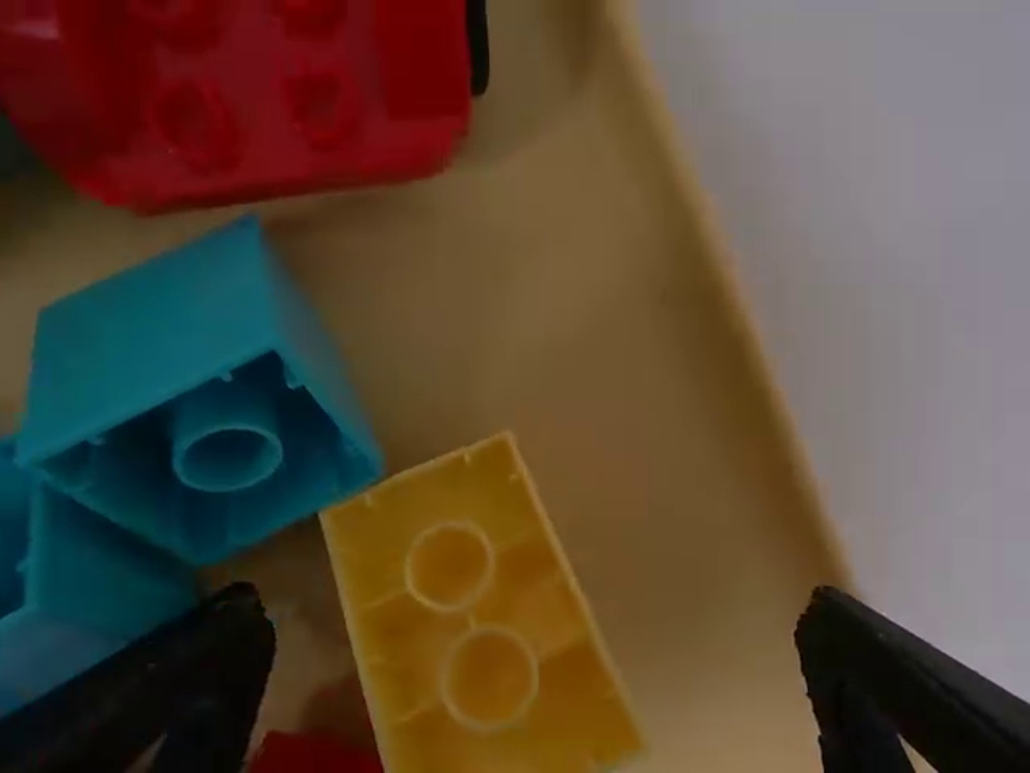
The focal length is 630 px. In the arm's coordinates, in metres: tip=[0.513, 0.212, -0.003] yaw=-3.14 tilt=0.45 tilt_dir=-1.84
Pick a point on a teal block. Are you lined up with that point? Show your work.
Teal block: pixel (163, 338)
Where the gripper would land: (532, 620)
Offset right in the image ≈ -0.047 m
Offset up in the image ≈ 0.041 m
Image right, in the arm's axes = (cos(yaw), sin(yaw)) = (cos(-3.14), sin(-3.14)) = (-1.000, -0.002)
Image up, in the arm's axes = (-sin(yaw), cos(yaw)) = (0.002, -1.000)
Move = offset right × image right + offset up × image up = -0.047 × (-1.000, -0.002) + 0.041 × (0.002, -1.000) = (0.047, -0.041) m
New position = tip + move = (0.513, 0.212) + (0.047, -0.041) = (0.560, 0.171) m
Distance to move = √(0.047² + (-0.041)²) = 0.062 m
Lined up (within 0.02 m)? 0.062 ≥ 0.02, so no
